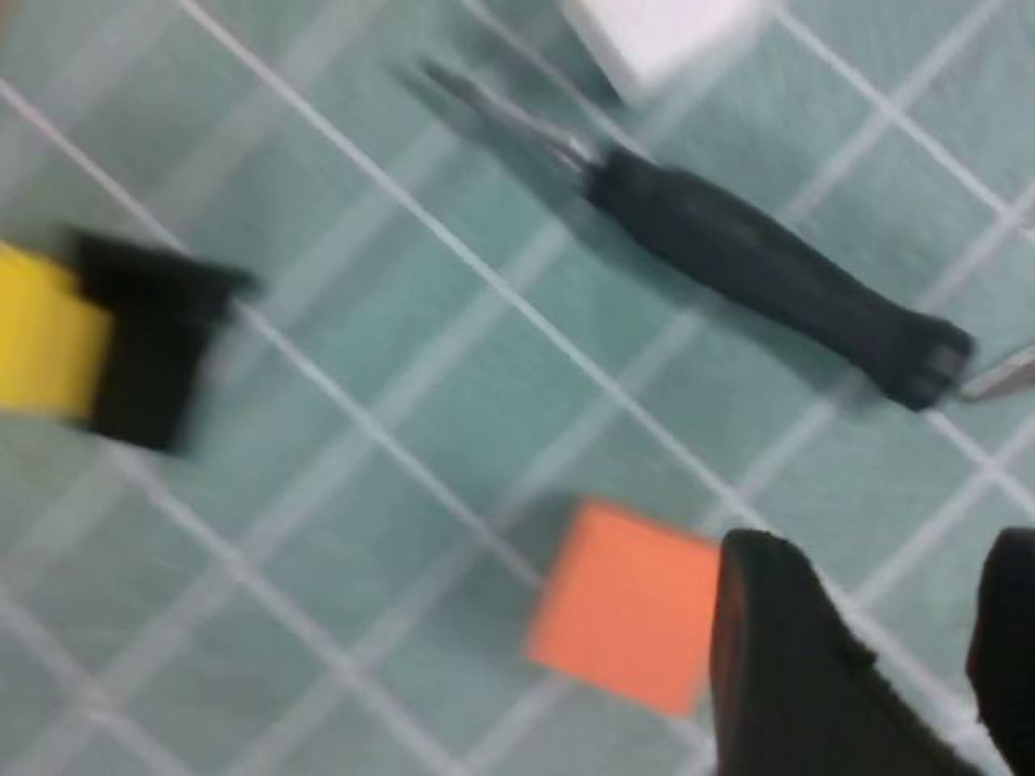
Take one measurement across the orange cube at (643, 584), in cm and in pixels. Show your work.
Physical size ≈ 4.1 cm
Endpoints: (605, 690), (665, 526)
Size in pixels = sqrt((665 - 605)^2 + (690 - 526)^2) = 175 px
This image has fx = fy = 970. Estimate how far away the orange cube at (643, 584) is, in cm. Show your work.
Depth = focal length * physical size / size in pixels = 970 * 4.1 / 175 = 22.7 cm
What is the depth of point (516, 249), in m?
0.267
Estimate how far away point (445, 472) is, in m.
0.269
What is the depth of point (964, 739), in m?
0.254
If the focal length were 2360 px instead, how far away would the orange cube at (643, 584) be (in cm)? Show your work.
Depth = focal length * physical size / size in pixels = 2360 * 4.1 / 175 = 55.3 cm
